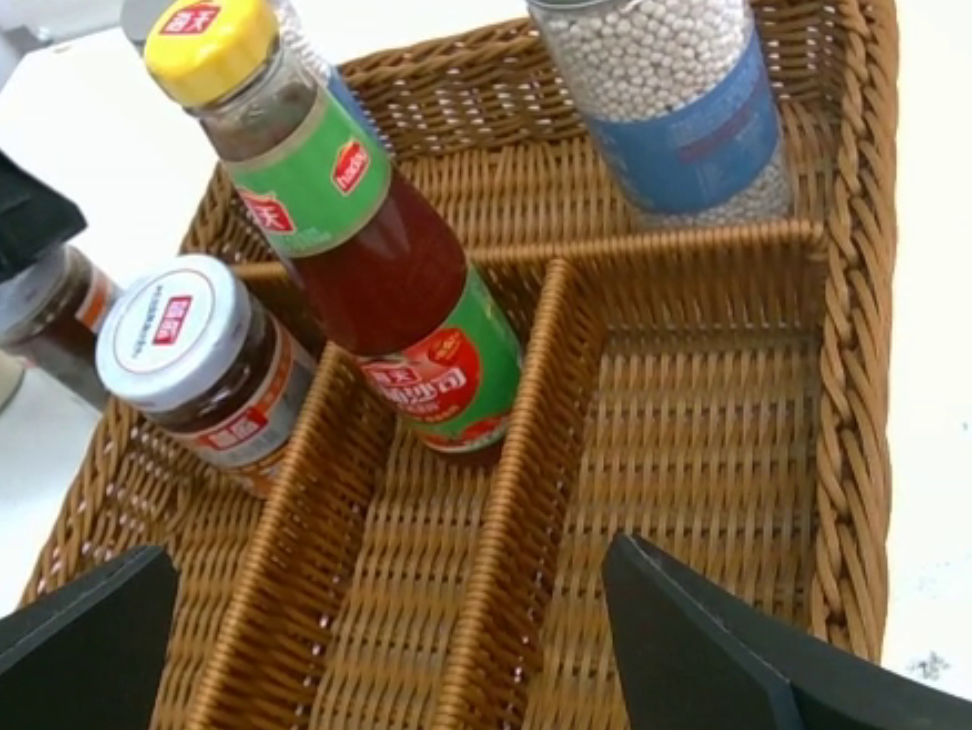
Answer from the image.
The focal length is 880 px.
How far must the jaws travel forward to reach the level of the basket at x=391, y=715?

around 4.5 centimetres

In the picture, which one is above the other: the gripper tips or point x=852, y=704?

the gripper tips

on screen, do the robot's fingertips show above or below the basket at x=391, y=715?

above

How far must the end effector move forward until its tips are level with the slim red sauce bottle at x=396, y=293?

around 12.1 centimetres

